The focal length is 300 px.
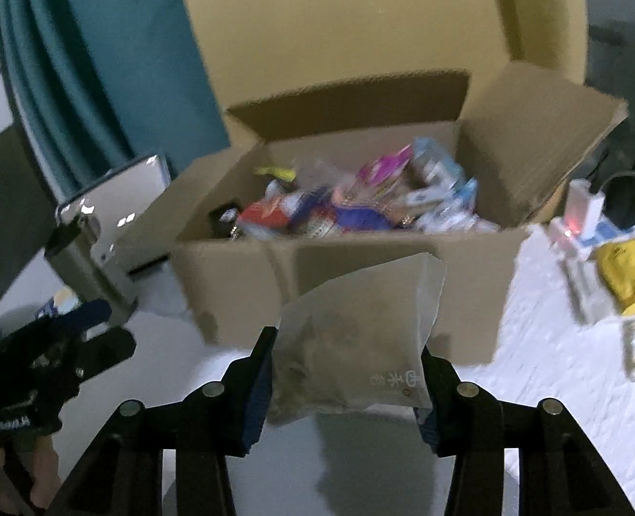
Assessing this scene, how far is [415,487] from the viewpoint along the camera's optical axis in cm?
15.7

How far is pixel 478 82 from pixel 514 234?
0.235m

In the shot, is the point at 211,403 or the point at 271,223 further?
the point at 271,223

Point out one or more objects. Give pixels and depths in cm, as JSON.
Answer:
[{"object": "translucent snack bag", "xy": [358, 340], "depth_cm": 9.5}, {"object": "open cardboard box", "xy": [319, 256], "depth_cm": 18.8}, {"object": "grey round plate", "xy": [392, 480], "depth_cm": 16.6}]

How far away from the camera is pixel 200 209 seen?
0.275 meters

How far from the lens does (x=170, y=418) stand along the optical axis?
0.221ft

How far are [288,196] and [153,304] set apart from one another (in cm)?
29.6

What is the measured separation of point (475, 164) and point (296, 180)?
18.9cm

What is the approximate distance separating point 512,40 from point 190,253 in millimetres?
392

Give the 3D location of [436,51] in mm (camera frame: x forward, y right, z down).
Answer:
(255, 129, -233)

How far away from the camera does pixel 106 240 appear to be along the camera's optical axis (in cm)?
40.7

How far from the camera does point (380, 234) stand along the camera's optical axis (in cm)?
17.7

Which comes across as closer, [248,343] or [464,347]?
[464,347]

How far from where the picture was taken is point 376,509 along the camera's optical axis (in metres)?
0.151

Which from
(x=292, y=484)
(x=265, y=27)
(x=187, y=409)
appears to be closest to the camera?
(x=187, y=409)

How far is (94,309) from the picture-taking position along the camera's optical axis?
6.88 inches

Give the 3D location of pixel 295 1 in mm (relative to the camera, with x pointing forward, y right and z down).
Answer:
(235, -31, -280)

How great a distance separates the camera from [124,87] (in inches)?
13.11
